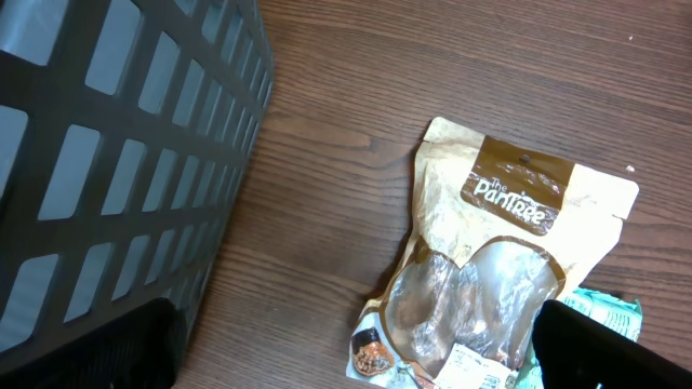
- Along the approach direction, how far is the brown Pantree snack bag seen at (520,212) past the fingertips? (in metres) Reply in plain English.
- For the fingertips to be even with the brown Pantree snack bag, the arm must advance 0.159 metres.
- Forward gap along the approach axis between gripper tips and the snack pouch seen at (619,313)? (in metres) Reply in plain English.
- The approach depth from the fingertips to the snack pouch seen at (619,313) is about 0.126 metres.
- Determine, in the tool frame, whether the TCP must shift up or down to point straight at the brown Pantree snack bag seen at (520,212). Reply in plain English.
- In the gripper's frame, pointing straight at the brown Pantree snack bag seen at (520,212) requires the gripper to move down.
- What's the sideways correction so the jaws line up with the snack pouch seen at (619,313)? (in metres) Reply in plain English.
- The left/right gap between the gripper fingers and the snack pouch seen at (619,313) measures 0.206 metres to the right.
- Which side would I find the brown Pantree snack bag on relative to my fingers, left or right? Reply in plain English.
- Measured against the claw, the brown Pantree snack bag lies right.
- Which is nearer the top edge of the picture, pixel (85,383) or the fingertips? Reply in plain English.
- The fingertips are closer to the top edge than pixel (85,383).
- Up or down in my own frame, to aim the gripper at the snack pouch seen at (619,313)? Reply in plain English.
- For pointing at the snack pouch seen at (619,313), the required vertical shift in gripper coordinates is down.
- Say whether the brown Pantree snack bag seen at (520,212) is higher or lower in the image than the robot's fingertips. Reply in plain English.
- The brown Pantree snack bag seen at (520,212) is higher in the image.
